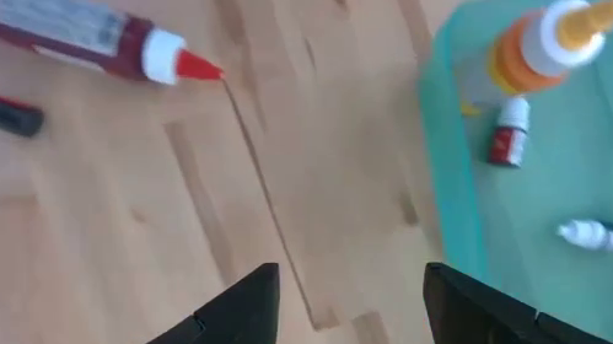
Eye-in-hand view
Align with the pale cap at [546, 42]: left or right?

Right, that's it.

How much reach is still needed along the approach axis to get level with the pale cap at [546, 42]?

The pale cap at [546, 42] is 7.9 centimeters ahead.

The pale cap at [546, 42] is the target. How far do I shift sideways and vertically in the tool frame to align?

The gripper should go 7.9 centimeters to the right and 6.6 centimeters up.

